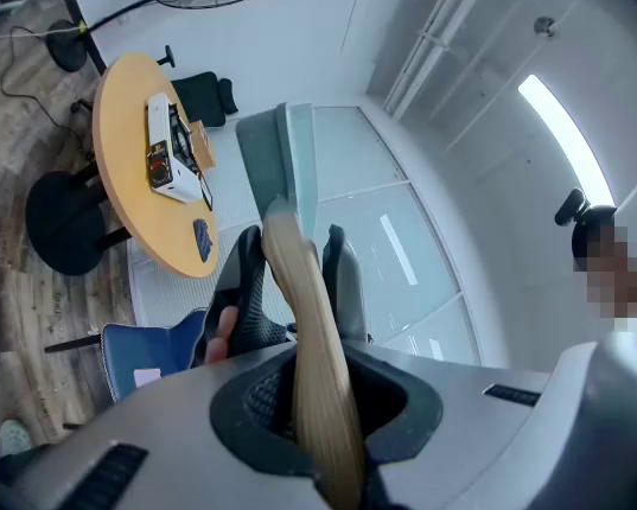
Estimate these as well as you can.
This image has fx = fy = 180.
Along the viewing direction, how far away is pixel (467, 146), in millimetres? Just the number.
1387
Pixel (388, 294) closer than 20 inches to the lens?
no
